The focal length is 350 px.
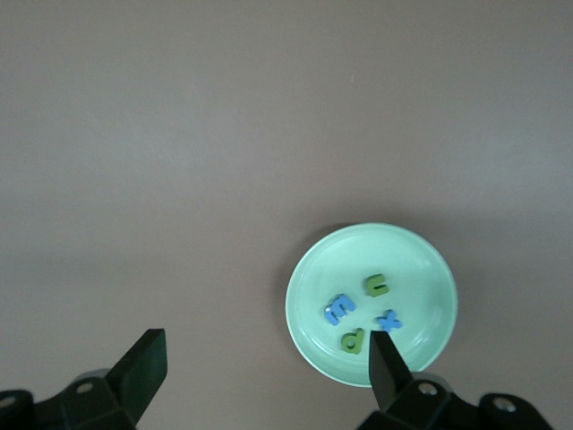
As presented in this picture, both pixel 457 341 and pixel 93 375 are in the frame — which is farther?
pixel 457 341

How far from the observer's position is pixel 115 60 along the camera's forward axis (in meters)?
0.413

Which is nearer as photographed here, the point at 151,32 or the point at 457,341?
the point at 151,32

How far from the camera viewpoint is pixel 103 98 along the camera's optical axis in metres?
0.418

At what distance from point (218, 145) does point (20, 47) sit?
0.868 feet

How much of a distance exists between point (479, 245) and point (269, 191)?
26.7 centimetres

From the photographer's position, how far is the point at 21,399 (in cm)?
9.8

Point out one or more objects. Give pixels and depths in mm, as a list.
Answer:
- green plate (421, 269): 423 mm

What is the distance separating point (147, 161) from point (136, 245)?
0.106 metres

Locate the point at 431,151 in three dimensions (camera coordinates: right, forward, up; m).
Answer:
(0.171, 0.416, 0.081)

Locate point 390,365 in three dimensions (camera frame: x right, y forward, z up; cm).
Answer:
(3.5, 12.0, -5.1)

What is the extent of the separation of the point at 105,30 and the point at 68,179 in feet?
0.609

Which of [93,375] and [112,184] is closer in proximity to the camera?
[93,375]

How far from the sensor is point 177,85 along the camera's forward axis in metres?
0.414

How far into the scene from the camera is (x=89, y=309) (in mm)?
446

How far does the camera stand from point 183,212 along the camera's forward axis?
43.0 cm

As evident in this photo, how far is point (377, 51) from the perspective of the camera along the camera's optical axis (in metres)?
0.405

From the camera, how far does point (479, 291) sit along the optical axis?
0.432 metres
